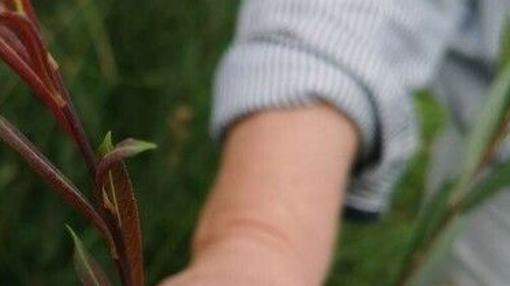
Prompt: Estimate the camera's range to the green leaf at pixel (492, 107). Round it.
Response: About 81 cm.

